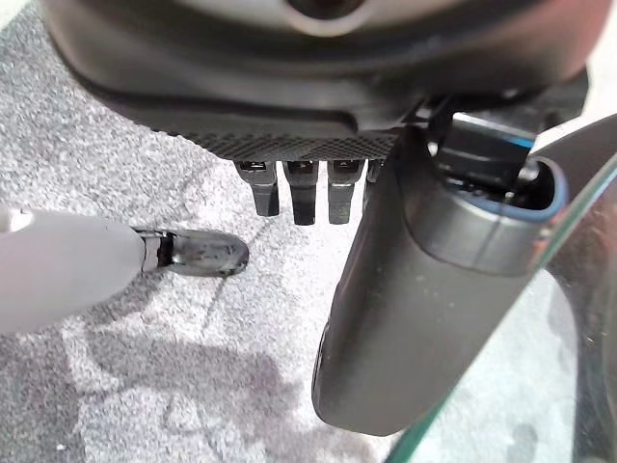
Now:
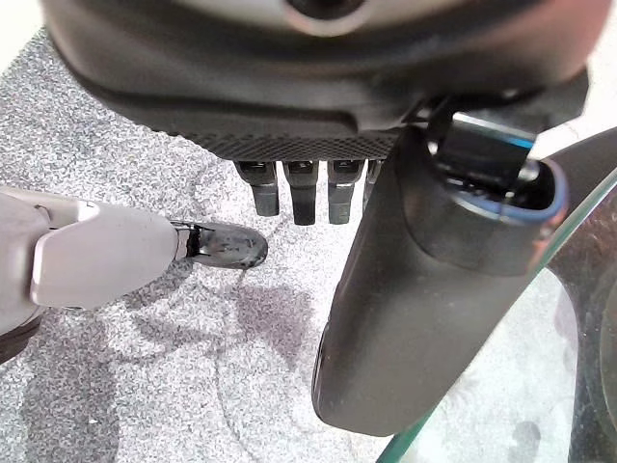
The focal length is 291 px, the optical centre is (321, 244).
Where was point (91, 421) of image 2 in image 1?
[58, 447]
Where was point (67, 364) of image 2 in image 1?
[30, 386]
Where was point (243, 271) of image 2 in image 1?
[223, 279]
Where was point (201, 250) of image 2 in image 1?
[175, 259]
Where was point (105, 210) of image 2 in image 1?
[43, 218]
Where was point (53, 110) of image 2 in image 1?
[14, 115]
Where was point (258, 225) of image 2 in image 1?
[239, 230]
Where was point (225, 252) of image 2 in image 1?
[201, 260]
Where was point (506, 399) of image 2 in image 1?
[502, 402]
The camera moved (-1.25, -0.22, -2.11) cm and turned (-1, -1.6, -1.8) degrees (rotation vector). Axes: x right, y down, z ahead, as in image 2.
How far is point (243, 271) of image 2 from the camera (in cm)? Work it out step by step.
Match in image 1: (223, 279)
Lens distortion: small
Corrected for the turn = (223, 279) rotated by (1, 1.6, 1.8) degrees = (231, 271)
Disparity in x = 231 - 243 = -12 px
Pixels from centre = 231 - 321 = -90 px
Depth = (focal length * move right - pixels from centre * move ahead) / disparity = (291 * (-1.25) - (-90) * (-2.11)) / (-12) = (-363.75 - 189.9) / (-12) = -553.65 / (-12) = 46.1 cm
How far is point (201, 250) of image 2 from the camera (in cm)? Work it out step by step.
Match in image 1: (175, 259)
Lens distortion: small
Corrected for the turn = (175, 259) rotated by (1, 1.6, 1.8) degrees = (185, 249)
Disparity in x = 185 - 201 = -16 px
Pixels from centre = 185 - 321 = -136 px
Depth = (focal length * move right - pixels from centre * move ahead) / disparity = (291 * (-1.25) - (-136) * (-2.11)) / (-16) = (-363.75 - 286.96) / (-16) = -650.71 / (-16) = 40.7 cm
